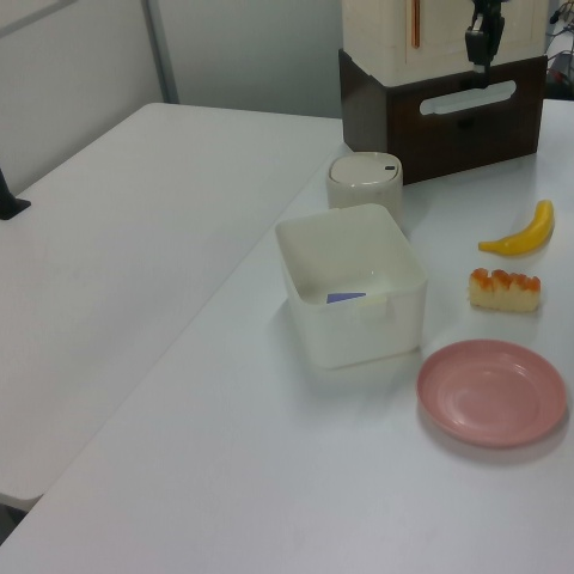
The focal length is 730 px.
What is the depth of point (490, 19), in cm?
105.8
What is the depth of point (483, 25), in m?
1.04
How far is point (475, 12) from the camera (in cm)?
104.3
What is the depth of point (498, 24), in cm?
107.9
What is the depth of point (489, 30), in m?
1.07
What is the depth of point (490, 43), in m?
1.07
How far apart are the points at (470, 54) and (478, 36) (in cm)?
3.9
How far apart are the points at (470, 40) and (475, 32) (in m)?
0.01
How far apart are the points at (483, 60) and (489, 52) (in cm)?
2.9
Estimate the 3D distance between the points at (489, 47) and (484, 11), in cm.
5.8
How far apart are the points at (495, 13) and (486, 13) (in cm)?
4.5
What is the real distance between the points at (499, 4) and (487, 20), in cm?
2.7
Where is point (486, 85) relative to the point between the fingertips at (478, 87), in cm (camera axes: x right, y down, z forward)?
0.9, -0.1, -1.0
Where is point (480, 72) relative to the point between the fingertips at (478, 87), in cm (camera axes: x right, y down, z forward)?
-0.3, -1.7, -2.3
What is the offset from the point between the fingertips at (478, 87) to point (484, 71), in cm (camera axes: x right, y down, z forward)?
0.5, -1.9, -2.2
